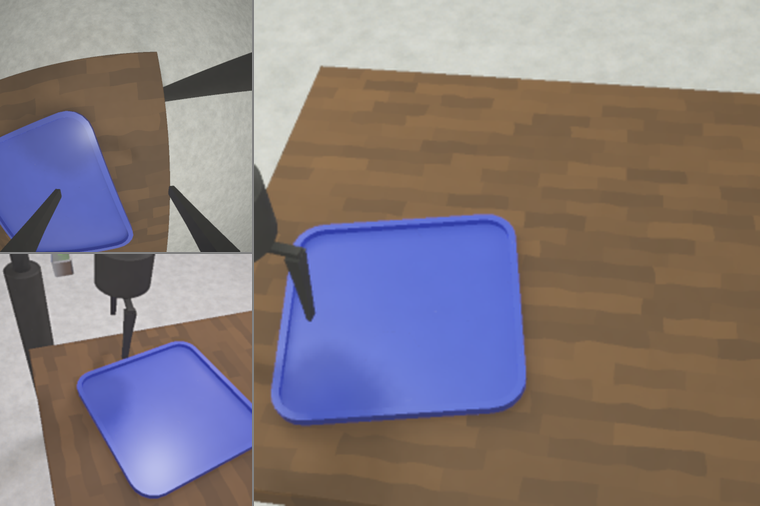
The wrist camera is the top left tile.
<question>camera to the spot at pixel (x=220, y=169) longer than camera to the spot at pixel (x=86, y=76)?</question>
<answer>yes</answer>
<question>Work out how far the spot at pixel (x=172, y=164) is from the tray at (x=46, y=168).</question>
<answer>93.4 centimeters</answer>
<question>Verify: the spot at pixel (x=173, y=233) has smaller depth from the camera than the tray at (x=46, y=168).</question>
<answer>no</answer>
<question>Given the spot at pixel (x=172, y=164) and the spot at pixel (x=14, y=166), return the one farther from the camera.</question>
<answer>the spot at pixel (x=172, y=164)</answer>
<question>How much distance separates the camera from the spot at pixel (x=139, y=182)?</question>
<answer>21.2 centimeters</answer>
<question>Depth to the spot at pixel (x=64, y=162), please.</question>
<answer>19.4 centimeters</answer>
<question>How far would I have to move to get from the spot at pixel (x=86, y=76) to the spot at pixel (x=220, y=169) in a straight line?</question>
<answer>127.0 centimeters</answer>
